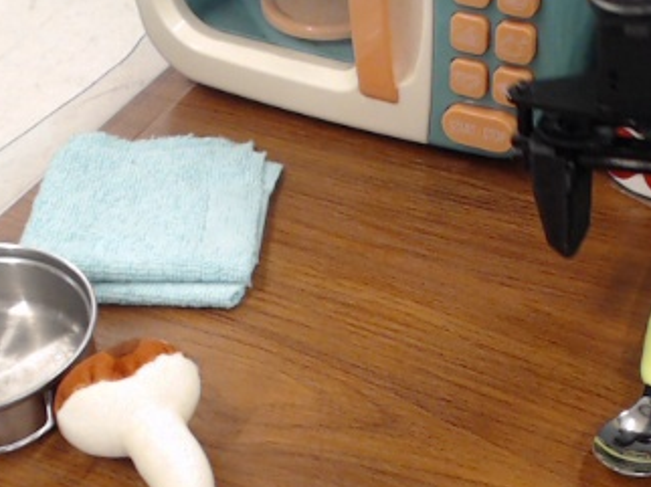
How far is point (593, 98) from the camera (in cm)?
44.5
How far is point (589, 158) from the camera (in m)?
0.461
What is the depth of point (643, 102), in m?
0.427
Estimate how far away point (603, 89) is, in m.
0.430
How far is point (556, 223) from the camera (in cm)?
47.8
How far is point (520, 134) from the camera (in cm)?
46.8
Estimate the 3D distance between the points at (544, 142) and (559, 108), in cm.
1.5
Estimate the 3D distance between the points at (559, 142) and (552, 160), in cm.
0.7
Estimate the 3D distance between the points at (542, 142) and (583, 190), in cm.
3.7
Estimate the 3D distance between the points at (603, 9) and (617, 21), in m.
0.006
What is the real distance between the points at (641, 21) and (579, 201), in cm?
9.6
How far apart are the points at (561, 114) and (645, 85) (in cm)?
4.5
